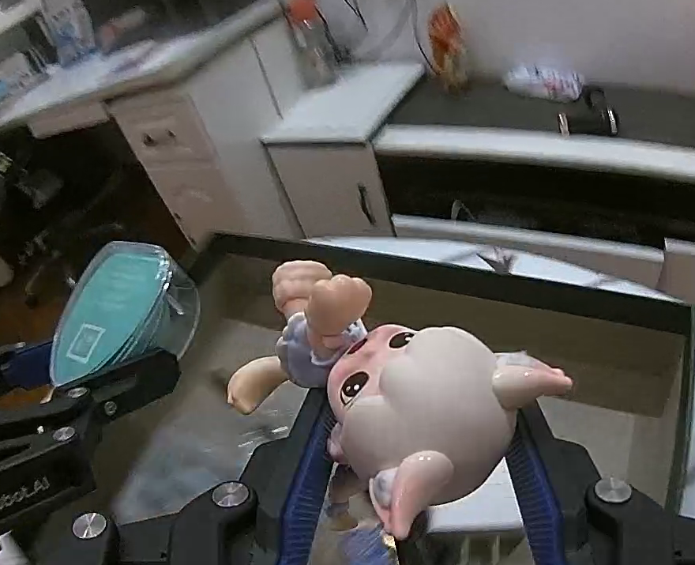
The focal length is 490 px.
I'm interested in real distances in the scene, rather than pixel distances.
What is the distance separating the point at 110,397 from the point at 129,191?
2.333 metres

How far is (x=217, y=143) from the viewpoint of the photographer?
3.486 feet

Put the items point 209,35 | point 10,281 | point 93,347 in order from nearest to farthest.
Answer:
1. point 93,347
2. point 209,35
3. point 10,281

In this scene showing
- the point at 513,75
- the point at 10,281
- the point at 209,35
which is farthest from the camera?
the point at 10,281

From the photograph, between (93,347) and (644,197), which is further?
(644,197)

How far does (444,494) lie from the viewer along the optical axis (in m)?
0.083

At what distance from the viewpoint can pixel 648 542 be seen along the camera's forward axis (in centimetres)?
5.6

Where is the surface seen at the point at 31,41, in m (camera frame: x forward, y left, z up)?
(1.811, 1.609, 1.153)

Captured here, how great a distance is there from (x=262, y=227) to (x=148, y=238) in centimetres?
83.7

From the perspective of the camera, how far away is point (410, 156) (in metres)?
1.025

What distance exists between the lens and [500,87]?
1.089 meters

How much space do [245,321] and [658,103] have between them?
1054 mm

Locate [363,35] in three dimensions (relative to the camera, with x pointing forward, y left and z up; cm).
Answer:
(123.7, -2.7, 68.4)

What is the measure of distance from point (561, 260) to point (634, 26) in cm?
59.7

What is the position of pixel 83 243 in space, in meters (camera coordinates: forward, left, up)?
(1.882, 1.149, 0.162)

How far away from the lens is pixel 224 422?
24.0 centimetres

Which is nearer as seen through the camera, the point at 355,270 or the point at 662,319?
the point at 662,319

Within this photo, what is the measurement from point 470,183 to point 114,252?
91.1 centimetres

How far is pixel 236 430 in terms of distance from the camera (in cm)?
23.4

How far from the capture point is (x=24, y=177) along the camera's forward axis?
1471 mm

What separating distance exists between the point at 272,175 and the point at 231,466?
1.101m

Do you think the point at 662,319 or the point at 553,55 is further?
the point at 553,55

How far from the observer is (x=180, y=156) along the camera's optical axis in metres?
1.106
